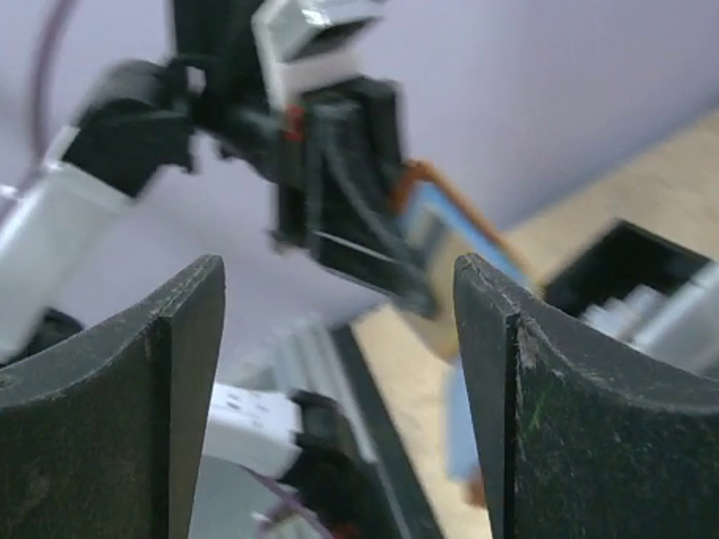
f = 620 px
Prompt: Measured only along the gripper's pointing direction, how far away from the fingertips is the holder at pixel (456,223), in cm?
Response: 8.9 centimeters

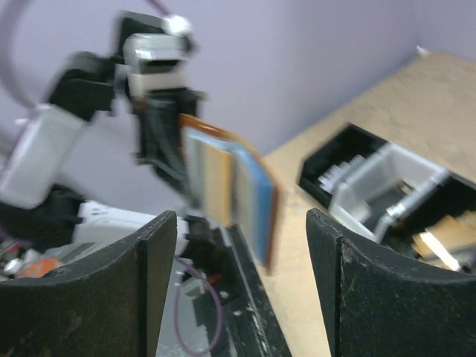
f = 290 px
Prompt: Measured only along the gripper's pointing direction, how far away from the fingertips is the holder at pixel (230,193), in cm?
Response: 8.5 centimeters

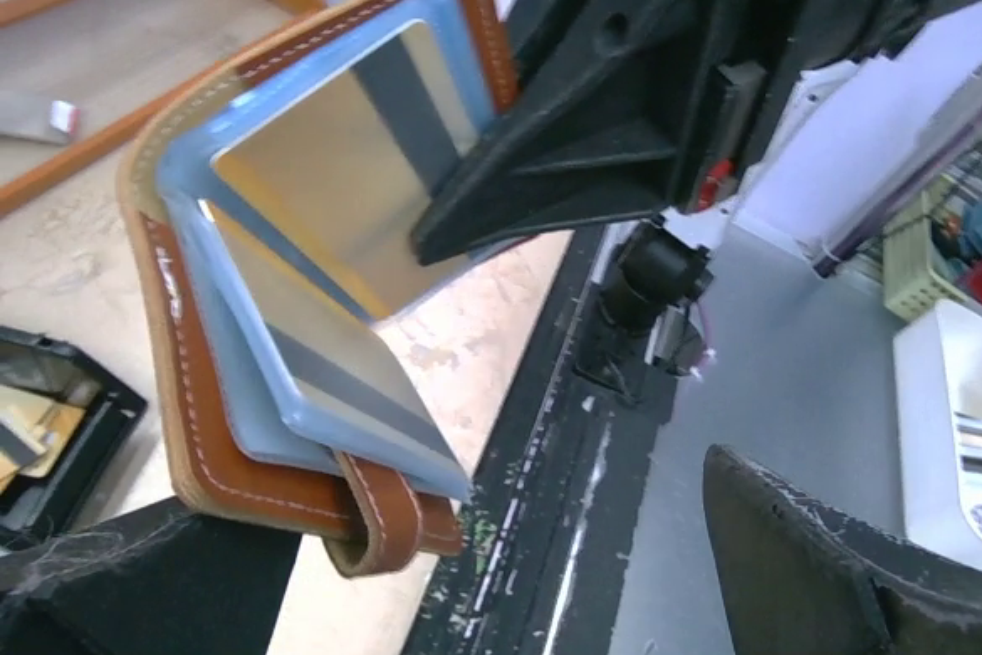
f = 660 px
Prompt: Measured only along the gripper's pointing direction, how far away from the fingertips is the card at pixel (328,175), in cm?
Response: 4.8 centimeters

